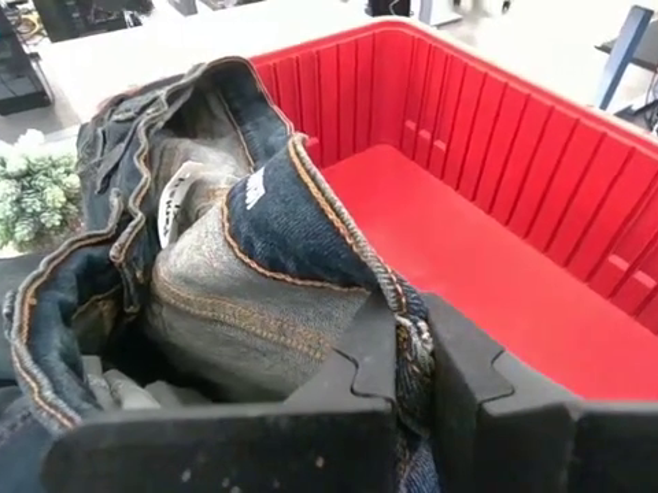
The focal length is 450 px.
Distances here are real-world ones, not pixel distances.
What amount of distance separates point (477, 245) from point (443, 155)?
0.487ft

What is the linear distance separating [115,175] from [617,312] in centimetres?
54.6

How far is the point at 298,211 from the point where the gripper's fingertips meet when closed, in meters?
0.039

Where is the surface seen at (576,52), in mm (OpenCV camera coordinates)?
(1634, -1281, 2782)

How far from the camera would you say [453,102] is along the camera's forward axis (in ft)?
1.912

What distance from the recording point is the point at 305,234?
0.116 meters

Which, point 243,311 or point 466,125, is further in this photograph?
point 466,125

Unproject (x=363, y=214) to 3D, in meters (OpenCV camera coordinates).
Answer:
(0.051, -0.046, 0.630)

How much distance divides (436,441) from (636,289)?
514 millimetres

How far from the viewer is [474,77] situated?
53.6 centimetres

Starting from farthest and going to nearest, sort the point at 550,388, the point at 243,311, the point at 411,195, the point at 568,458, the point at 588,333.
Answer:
the point at 411,195 > the point at 588,333 > the point at 243,311 > the point at 550,388 > the point at 568,458

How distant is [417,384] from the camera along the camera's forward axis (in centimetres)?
8.6

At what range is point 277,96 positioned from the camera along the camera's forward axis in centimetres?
56.7

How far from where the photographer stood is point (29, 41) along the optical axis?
89.56 inches

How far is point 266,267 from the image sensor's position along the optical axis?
127 millimetres

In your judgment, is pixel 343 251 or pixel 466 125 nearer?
pixel 343 251

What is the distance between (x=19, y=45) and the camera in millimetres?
2242

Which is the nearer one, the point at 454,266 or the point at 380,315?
the point at 380,315

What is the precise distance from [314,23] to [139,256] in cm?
110.7

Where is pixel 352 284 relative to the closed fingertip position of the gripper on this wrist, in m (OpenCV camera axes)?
(-0.013, -0.009, 0.007)

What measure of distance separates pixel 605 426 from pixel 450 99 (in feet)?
1.995

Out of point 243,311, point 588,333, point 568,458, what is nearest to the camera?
point 568,458

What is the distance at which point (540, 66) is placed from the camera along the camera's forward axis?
8.703 feet

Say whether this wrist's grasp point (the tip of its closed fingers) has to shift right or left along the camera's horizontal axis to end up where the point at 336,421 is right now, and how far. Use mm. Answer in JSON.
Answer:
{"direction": "left", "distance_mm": 19}

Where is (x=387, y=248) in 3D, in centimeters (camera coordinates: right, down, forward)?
(7.9, 0.3, 58.6)

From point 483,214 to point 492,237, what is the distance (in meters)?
0.045

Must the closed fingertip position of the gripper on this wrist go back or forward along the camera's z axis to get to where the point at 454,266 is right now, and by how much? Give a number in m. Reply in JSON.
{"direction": "forward", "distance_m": 0.451}
